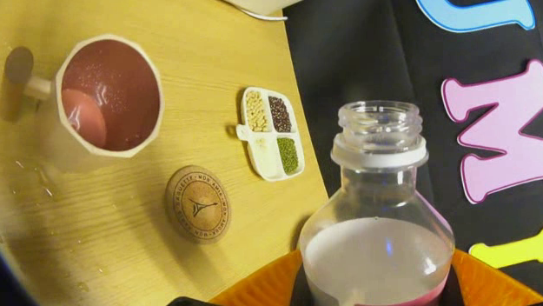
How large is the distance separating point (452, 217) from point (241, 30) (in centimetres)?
67.0

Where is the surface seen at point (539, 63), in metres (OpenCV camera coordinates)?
(0.584, -0.234, 0.394)

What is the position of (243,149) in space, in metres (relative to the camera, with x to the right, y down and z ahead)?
(-0.038, -0.005, 0.384)

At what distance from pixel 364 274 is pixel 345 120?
0.062 m

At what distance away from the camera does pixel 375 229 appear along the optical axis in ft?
0.299

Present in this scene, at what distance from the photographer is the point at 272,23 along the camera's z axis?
1.825 ft

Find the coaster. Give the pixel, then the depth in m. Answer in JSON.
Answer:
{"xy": [198, 204], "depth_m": 0.288}

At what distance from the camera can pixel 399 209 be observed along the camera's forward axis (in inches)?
3.61

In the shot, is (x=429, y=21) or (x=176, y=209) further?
(x=429, y=21)

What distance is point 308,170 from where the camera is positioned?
502 millimetres

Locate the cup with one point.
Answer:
(109, 97)

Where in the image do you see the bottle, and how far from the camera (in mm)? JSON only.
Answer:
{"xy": [376, 241], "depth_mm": 90}

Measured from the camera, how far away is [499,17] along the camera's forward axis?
415mm

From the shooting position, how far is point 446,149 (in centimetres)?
55.2

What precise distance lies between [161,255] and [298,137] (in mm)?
316

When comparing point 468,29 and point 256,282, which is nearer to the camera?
point 256,282

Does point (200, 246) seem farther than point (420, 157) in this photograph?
Yes

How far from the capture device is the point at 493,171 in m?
0.510

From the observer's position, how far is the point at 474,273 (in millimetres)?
88

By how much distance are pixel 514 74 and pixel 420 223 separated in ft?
2.063
